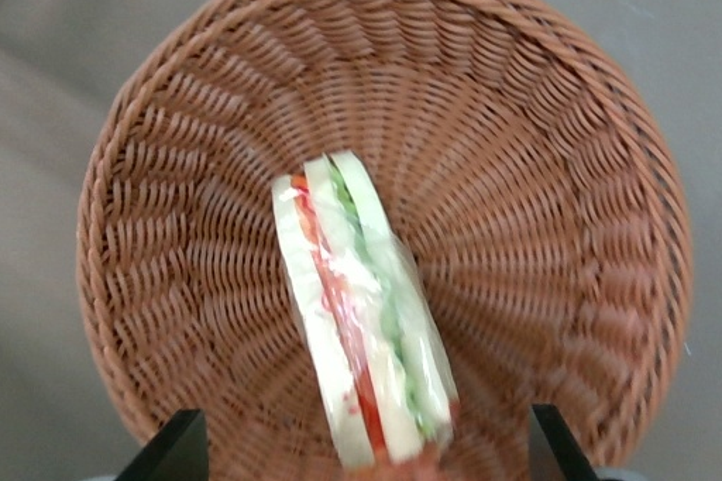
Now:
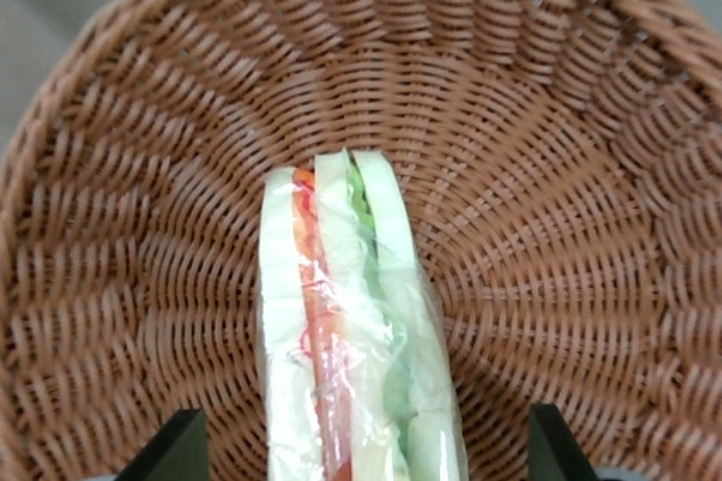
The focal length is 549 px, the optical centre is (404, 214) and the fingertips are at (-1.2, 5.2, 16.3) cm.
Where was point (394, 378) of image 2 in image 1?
[386, 314]
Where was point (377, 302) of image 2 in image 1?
[367, 266]
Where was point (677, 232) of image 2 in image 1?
[582, 168]
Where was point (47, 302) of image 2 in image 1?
[133, 306]
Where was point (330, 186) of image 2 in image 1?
[320, 187]
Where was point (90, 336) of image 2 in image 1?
[168, 324]
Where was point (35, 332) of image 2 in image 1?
[132, 328]
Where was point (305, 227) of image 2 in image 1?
[308, 222]
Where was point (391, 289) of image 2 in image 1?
[375, 255]
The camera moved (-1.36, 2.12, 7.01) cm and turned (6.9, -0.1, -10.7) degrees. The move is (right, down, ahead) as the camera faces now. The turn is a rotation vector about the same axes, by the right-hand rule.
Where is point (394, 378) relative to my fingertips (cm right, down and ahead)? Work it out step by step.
In image 1: (386, 314)
Lens distortion: small
Corrected for the turn = (386, 314) rotated by (-6.9, 0.1, 10.7) degrees = (361, 379)
Parallax in x = 361 − 394 = -33 px
Pixels from centre = 361 − 404 = -43 px
Depth = (focal length × move right − pixels from centre × move ahead) ÷ parallax = (549 × (-1.36) − (-43) × 7.01) ÷ (-33) = (-746.64 − (-301.43)) ÷ (-33) = -445.21 ÷ (-33) = 13.5 cm
Right of the camera = (x − centre x) × depth ÷ focal length = (394 − 404) × 13.5 ÷ 549 = -0.2 cm
Down from the camera = (y − centre y) × depth ÷ focal length = (378 − 214) × 13.5 ÷ 549 = 4.0 cm
Offset = (right, down, depth) − fingertips = (-0.2, 4.0, 13.5) − (-1.2, 5.2, 16.3) = (1.0, -1.2, -2.8) cm
Would the fingertips close on that exact spot? maybe
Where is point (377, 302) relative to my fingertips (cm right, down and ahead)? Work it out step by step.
In image 1: (367, 266)
Lens distortion: small
Corrected for the turn = (367, 266) rotated by (-6.9, 0.1, 10.7) degrees = (352, 326)
Parallax in x = 352 − 377 = -25 px
Pixels from centre = 352 − 404 = -52 px
Depth = (focal length × move right − pixels from centre × move ahead) ÷ parallax = (549 × (-1.36) − (-52) × 7.01) ÷ (-25) = (-746.64 − (-364.52)) ÷ (-25) = -382.12 ÷ (-25) = 15.3 cm
Right of the camera = (x − centre x) × depth ÷ focal length = (377 − 404) × 15.3 ÷ 549 = -0.8 cm
Down from the camera = (y − centre y) × depth ÷ focal length = (302 − 214) × 15.3 ÷ 549 = 2.5 cm
Offset = (right, down, depth) − fingertips = (-0.8, 2.5, 15.3) − (-1.2, 5.2, 16.3) = (0.4, -2.7, -1.0) cm
Would the fingertips close on that exact spot? no
